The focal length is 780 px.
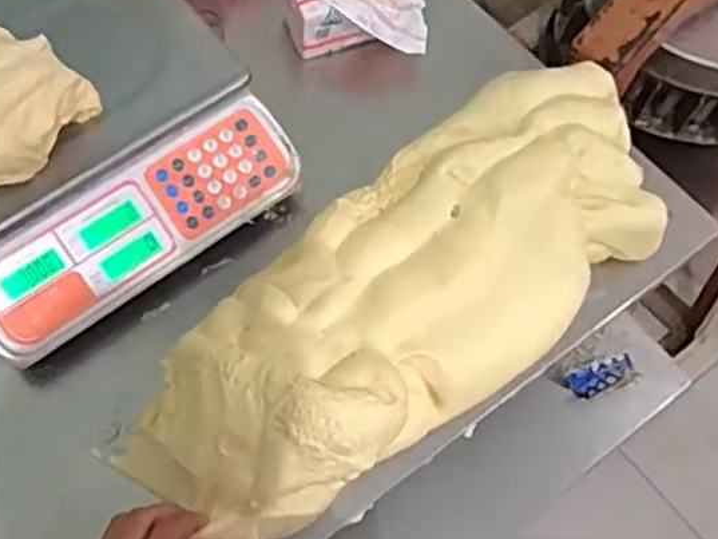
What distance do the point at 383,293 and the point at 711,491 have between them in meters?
1.20

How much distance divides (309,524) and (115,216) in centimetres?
31.5

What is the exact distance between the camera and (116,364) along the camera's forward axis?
71.4 cm

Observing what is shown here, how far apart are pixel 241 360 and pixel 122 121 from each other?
0.25 m

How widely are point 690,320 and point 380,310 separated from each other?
1144mm

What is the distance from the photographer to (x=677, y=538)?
1.47 metres

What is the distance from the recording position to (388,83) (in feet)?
2.95

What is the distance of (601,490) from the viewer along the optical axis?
1.52 metres

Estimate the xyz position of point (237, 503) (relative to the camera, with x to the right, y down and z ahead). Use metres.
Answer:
(-0.095, 0.183, 0.606)

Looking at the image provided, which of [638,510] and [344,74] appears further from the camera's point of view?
[638,510]

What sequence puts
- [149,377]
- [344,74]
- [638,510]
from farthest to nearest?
[638,510], [344,74], [149,377]

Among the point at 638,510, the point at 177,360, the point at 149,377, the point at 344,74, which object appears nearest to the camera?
the point at 177,360

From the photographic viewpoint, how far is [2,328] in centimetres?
64.5

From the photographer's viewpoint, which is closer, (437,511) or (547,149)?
(547,149)

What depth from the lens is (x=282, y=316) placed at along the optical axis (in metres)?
0.66

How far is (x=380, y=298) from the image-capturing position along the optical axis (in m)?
0.68

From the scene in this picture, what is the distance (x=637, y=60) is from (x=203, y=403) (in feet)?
1.88

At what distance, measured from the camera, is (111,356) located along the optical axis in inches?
28.10

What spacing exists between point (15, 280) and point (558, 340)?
48.5cm

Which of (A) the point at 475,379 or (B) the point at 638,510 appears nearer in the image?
(A) the point at 475,379

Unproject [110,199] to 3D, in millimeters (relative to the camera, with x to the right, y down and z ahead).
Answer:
(-221, -62, 678)

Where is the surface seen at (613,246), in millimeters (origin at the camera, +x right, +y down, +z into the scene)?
(236, -21, 764)

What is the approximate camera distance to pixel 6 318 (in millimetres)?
646
